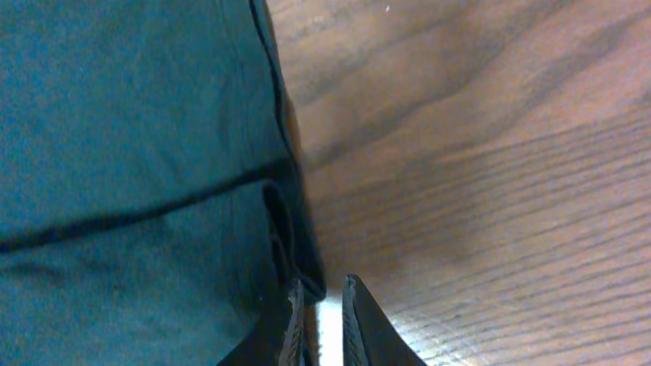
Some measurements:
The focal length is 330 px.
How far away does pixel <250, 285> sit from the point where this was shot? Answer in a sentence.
The distance from the camera to pixel <250, 285> is 12.5 cm.
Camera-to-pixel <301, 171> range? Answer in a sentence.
Relative to the camera, pixel <301, 171> sits at a depth of 12.6 cm.
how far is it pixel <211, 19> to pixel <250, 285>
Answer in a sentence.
The real-world distance between pixel <211, 19> and pixel <250, 285> is approximately 10.5 cm.
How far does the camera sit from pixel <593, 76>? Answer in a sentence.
The depth at pixel <593, 76> is 11.1 cm.
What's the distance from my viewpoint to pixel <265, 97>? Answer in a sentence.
The distance from the camera to pixel <265, 97> is 12.6 cm.
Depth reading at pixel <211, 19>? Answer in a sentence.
From the viewpoint of this photo, pixel <211, 19> is 13.0 cm away.
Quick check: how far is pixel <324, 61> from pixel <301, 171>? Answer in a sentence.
The distance separating pixel <324, 61> and pixel <301, 171> is roughly 4.3 cm.
